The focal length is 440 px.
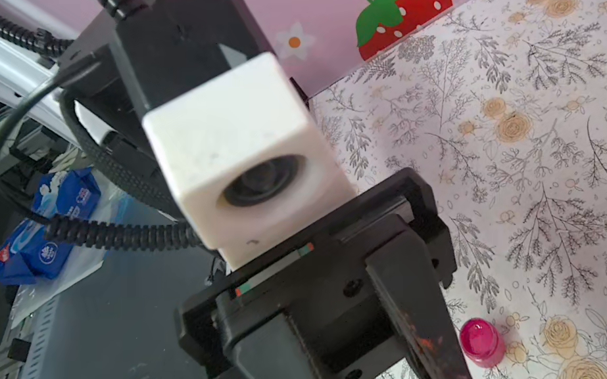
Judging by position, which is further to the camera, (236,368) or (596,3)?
(596,3)

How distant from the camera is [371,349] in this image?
163 millimetres

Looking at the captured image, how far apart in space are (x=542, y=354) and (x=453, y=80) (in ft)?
1.12

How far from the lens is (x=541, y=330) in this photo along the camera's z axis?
0.34 metres

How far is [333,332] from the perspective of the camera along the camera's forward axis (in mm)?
157

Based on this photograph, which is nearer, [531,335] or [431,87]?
[531,335]

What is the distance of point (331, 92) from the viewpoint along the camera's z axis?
68.6 centimetres

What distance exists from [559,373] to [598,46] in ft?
1.12

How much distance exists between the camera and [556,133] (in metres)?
0.42

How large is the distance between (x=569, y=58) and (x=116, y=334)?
67.9cm

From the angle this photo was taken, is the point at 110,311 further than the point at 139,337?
Yes

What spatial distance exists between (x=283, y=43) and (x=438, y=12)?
0.25 meters

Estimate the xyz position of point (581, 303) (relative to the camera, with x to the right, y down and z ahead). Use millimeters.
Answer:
(232, 89, 331)

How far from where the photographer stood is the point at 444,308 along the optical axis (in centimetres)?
13.5

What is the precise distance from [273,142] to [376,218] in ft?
0.26

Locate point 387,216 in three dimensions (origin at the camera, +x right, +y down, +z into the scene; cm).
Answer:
(3.0, 0.9, 15.3)

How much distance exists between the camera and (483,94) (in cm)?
51.0

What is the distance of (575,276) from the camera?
34.5cm

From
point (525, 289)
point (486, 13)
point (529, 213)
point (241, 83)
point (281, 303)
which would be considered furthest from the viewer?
point (486, 13)

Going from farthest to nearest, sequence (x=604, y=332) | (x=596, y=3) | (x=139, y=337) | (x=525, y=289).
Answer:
(x=139, y=337), (x=596, y=3), (x=525, y=289), (x=604, y=332)

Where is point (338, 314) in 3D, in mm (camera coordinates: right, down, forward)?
(13, 41, 154)

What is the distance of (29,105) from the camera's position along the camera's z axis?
0.23 meters

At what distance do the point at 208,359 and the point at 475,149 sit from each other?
1.324ft
